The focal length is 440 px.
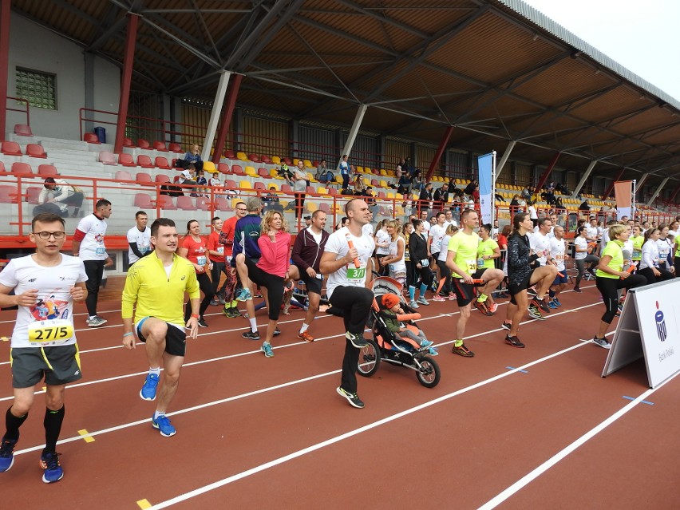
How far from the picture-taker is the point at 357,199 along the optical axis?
4.39 m

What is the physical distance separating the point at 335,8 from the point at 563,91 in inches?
592

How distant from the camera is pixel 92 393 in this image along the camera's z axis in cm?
470

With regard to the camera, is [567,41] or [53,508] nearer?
[53,508]

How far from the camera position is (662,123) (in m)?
31.6

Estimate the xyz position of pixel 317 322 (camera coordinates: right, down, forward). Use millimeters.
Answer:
(-415, 1224, 8078)

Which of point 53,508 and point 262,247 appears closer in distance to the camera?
point 53,508

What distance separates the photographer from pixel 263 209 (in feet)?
38.1

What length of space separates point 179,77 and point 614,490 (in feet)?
69.5

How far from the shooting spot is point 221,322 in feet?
26.1

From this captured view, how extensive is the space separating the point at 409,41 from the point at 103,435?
18.6 m

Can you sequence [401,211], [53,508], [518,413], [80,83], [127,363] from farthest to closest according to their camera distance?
[80,83], [401,211], [127,363], [518,413], [53,508]

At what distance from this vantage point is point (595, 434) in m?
3.97

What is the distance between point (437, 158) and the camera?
27203mm

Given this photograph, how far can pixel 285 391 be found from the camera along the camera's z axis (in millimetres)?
4840

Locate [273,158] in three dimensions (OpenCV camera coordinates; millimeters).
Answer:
(-3365, -4876, 22344)

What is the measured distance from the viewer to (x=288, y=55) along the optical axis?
18516 mm

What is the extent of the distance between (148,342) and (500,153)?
3635 cm

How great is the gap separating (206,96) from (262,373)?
20155mm

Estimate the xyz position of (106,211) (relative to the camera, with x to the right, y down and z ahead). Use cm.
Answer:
(-372, -70, 704)

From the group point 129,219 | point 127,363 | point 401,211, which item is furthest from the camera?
point 401,211

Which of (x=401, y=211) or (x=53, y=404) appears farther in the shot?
(x=401, y=211)

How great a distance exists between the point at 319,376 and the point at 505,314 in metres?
5.23
